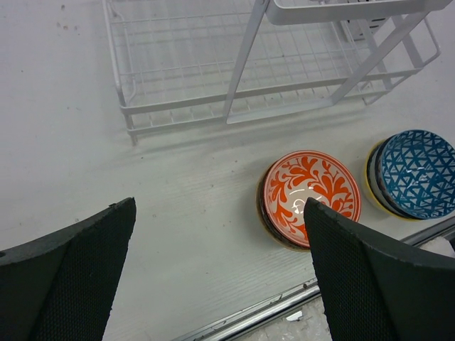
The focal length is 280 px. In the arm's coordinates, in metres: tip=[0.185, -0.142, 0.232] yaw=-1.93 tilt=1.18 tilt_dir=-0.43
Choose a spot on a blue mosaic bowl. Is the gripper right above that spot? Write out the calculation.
Blue mosaic bowl: at (416, 177)
Going straight down, the gripper lands at: (192, 247)
Gap right in the picture ≈ 0.316 m
Gap up in the picture ≈ 0.098 m
Picture right, in the arm's axes = (cos(yaw), sin(yaw)) = (cos(-1.93), sin(-1.93)) = (-0.352, -0.936)
Picture up, in the arm's axes = (-sin(yaw), cos(yaw)) = (0.936, -0.352)
Move = gap right × picture right + gap up × picture up = 0.316 × (-0.352, -0.936) + 0.098 × (0.936, -0.352) = (-0.020, -0.330) m
New position = tip + move = (0.185, -0.142) + (-0.020, -0.330) = (0.165, -0.472) m
Distance to move = √((-0.020)² + (-0.330)²) = 0.331 m
Lined up (within 0.02 m)? 0.331 ≥ 0.02, so no
